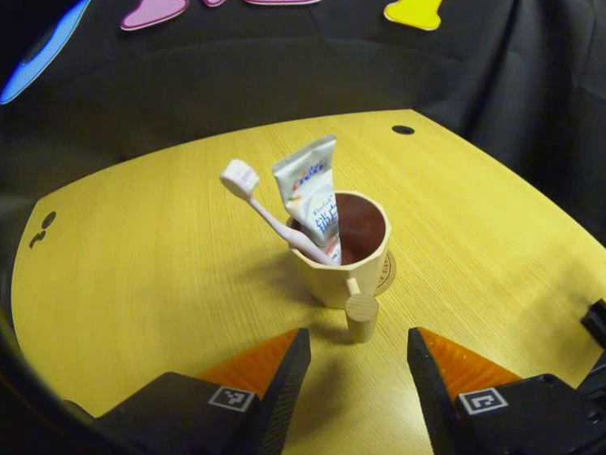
- Depth-wise, which is further back, point (470, 246) or point (372, 109)?
- point (372, 109)
- When you look at this photo, can you tell me which of the two, point (244, 275) or point (375, 332), is positioned farther away from the camera that took it?
- point (244, 275)
- Is the yellow desktop at (151, 277) nearer than 40 centimeters to the camera or not?
- yes
- What's the distance from my viewpoint to point (498, 42) in centimetres?
- 40.2 centimeters
- From the viewpoint of this shot, is point (348, 386) under 50 centimeters away?
- yes
- need distance point (244, 275) to the yellow desktop at (151, 277)
Report lengths in centimetres.
- 12.3 centimeters
